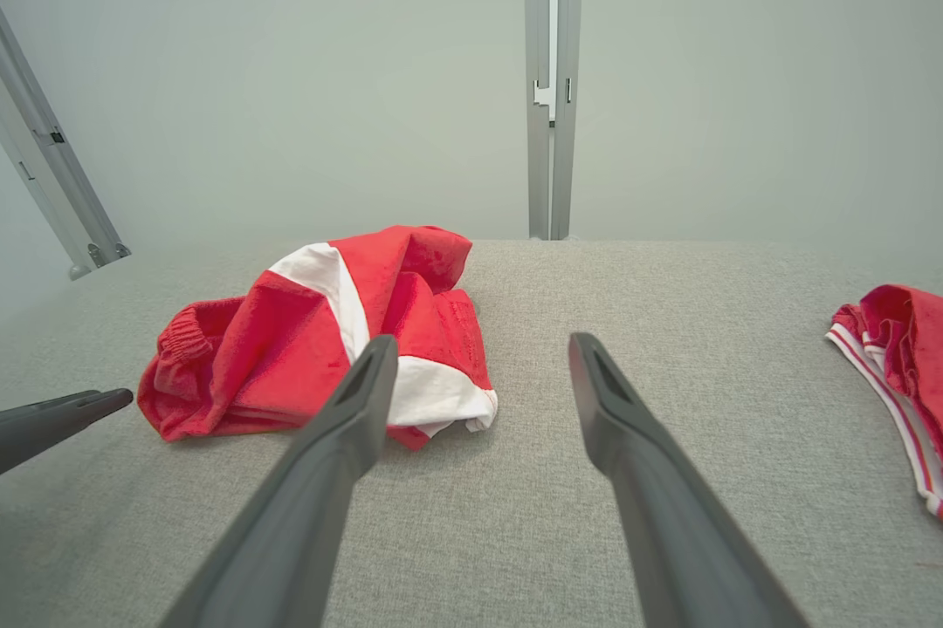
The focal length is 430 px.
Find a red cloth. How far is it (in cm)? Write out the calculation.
Pixel: (260, 350)
Edges: (141, 380), (478, 326)
Apparent span = sqrt((478 - 141)^2 + (380 - 326)^2) = 341 px
Physical span ≈ 21.4 cm
Distance = focal length * physical span / apparent span = 430 * 21.4 / 341 = 27.0 cm
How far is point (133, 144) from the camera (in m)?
0.866
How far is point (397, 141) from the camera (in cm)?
76.5
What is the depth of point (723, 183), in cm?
69.5
